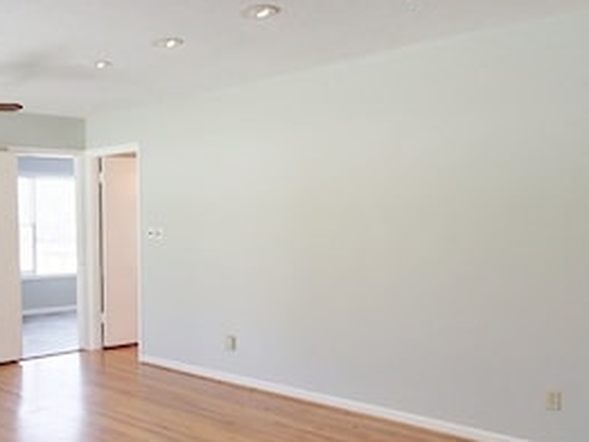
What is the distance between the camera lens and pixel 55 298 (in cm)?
982

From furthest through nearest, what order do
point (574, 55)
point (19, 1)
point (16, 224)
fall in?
point (16, 224)
point (574, 55)
point (19, 1)

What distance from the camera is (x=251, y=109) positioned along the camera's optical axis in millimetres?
5555

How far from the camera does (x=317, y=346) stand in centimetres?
518

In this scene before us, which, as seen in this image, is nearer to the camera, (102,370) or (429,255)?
(429,255)

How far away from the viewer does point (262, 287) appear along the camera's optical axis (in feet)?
18.0

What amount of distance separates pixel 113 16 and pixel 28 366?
381 cm

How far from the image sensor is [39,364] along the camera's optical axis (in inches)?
243

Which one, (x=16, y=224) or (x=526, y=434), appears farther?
(x=16, y=224)

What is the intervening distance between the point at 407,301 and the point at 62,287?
663 centimetres

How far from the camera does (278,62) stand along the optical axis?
16.0ft

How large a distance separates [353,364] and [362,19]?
7.56 feet

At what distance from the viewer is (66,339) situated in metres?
7.52

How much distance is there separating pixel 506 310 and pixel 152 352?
326 centimetres

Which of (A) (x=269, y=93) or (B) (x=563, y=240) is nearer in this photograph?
(B) (x=563, y=240)

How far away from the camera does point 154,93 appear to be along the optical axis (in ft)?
19.0

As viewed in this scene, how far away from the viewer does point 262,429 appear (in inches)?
176

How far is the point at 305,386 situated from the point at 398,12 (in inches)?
106

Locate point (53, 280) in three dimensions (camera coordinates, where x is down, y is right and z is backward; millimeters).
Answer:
(870, -3559, -9785)

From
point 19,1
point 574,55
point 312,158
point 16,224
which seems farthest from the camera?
point 16,224

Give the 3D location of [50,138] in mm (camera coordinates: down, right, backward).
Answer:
(-829, -2390, -6578)

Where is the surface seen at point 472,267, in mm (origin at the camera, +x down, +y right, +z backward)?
(289, 1016, -4494)

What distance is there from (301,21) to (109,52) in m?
1.23
